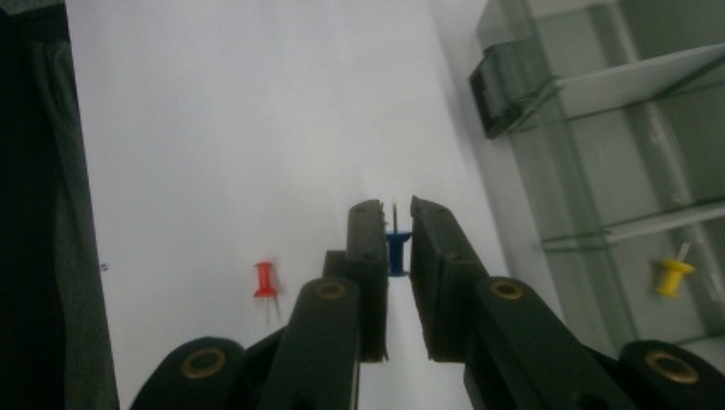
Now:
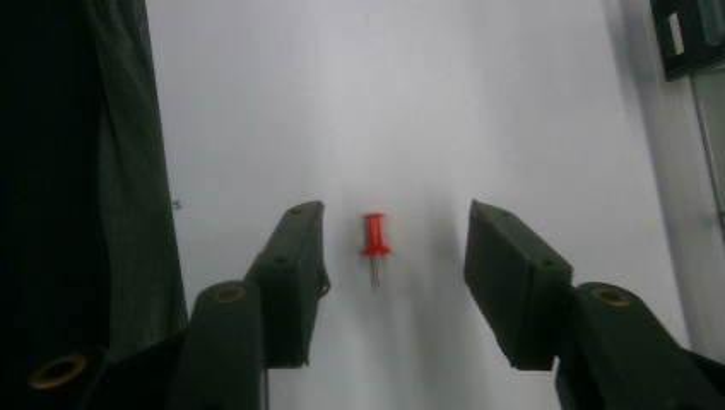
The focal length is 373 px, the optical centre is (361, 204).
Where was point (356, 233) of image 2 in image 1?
[251, 280]
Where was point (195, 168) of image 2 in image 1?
[118, 234]
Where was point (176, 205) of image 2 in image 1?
[104, 268]
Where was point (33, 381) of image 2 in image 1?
on the gripper
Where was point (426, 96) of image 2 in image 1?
[304, 163]
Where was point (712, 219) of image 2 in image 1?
[537, 246]
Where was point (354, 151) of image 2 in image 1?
[248, 211]
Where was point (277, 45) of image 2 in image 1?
[183, 131]
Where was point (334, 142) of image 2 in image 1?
[231, 205]
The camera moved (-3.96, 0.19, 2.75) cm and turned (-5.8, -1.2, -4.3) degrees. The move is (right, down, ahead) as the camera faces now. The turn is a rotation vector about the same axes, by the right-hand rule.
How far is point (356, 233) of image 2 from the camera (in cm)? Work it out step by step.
Same point in image 1: (251, 280)
Lens distortion: small
With the camera's turn undone = (251, 280) rotated by (5.8, 1.2, 4.3) degrees = (257, 233)
Parallax in x = 257 − 356 = -99 px
Pixels from centre = 257 − 361 = -104 px
Depth = (focal length × move right − pixels from centre × move ahead) ÷ parallax = (373 × (-3.96) − (-104) × 2.75) ÷ (-99) = (-1477.08 − (-286)) ÷ (-99) = -1191.08 ÷ (-99) = 12.0 cm
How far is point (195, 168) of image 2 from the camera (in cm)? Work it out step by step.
Same point in image 1: (118, 234)
Lens distortion: small
With the camera's turn undone = (118, 234) rotated by (5.8, 1.2, 4.3) degrees = (129, 178)
Parallax in x = 129 − 195 = -66 px
Pixels from centre = 129 − 361 = -232 px
Depth = (focal length × move right − pixels from centre × move ahead) ÷ parallax = (373 × (-3.96) − (-232) × 2.75) ÷ (-66) = (-1477.08 − (-638)) ÷ (-66) = -839.08 ÷ (-66) = 12.7 cm
